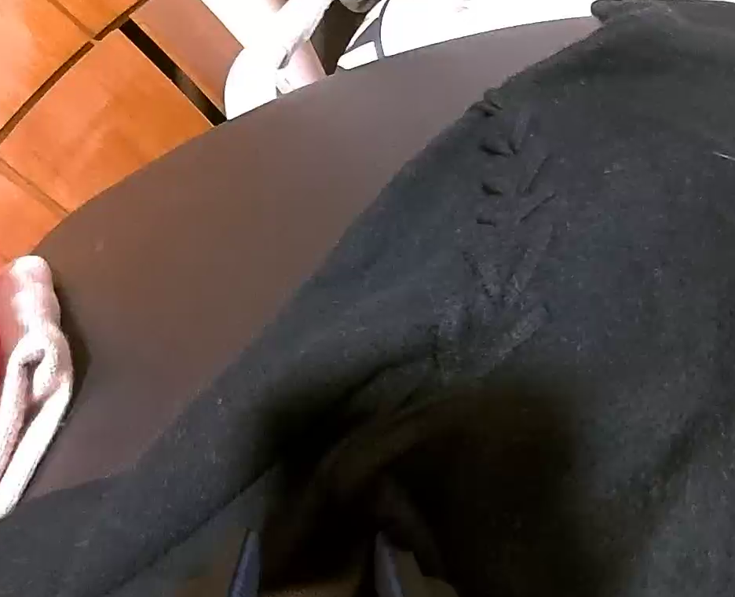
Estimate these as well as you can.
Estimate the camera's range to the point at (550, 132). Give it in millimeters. 183 mm
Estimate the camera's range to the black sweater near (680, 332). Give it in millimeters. 118 mm
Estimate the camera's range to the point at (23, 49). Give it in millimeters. 718 mm
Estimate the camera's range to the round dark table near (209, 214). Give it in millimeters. 299 mm
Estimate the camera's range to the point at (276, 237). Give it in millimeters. 242 mm
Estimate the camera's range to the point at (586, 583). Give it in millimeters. 91 mm
